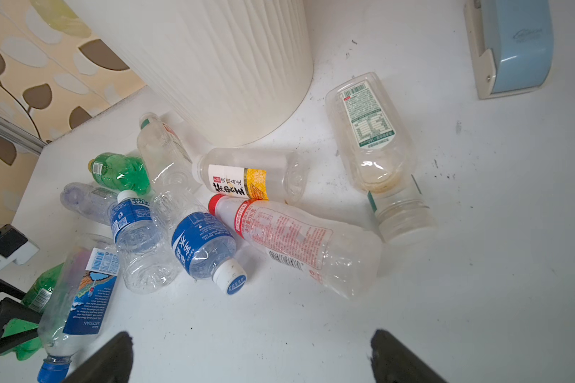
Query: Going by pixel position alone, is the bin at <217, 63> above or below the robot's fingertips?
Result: Above
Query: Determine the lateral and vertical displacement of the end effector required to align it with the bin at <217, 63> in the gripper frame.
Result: Left: 3.4cm / up: 10.0cm
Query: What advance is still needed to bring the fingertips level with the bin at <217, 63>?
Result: 22.6cm
